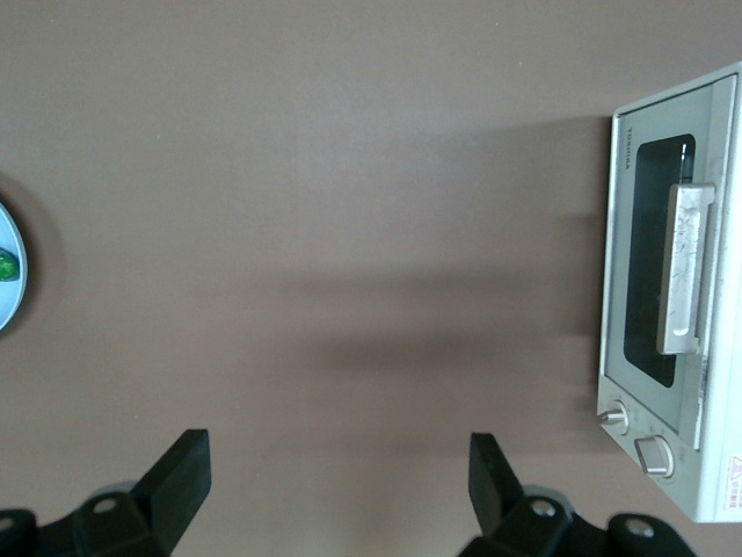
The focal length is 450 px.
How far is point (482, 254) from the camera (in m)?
0.534
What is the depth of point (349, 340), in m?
0.555
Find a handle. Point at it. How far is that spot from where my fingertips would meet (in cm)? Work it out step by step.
Where the fingertips would meet: at (348, 432), depth ~ 15.5 cm
Handle: at (685, 268), depth ~ 34.3 cm
Ahead = object depth - fingertip depth = 34.3 - 15.5 = 18.8 cm
Right of the fingertips ~ 24.9 cm
Down from the fingertips ~ -6.2 cm
Total distance = sqrt(ahead**2 + right**2 + down**2) = sqrt(18.8**2 + 24.9**2 + (-6.2)**2) = 31.8 cm
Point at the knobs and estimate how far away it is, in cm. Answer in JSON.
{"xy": [615, 416], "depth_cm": 47.8}
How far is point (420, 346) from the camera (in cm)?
55.6
